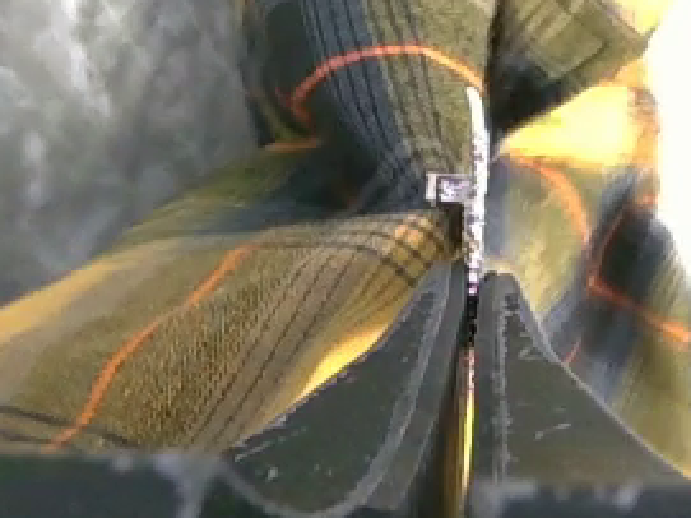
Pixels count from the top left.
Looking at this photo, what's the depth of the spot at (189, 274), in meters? ~0.165 meters
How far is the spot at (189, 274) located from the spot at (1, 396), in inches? ~1.3 inches
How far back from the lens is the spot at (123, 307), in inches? ~6.5 inches
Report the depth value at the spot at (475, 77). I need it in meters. ~0.188 meters
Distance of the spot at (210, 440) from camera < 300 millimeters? yes
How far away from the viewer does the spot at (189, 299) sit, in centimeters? ~15.7 centimeters
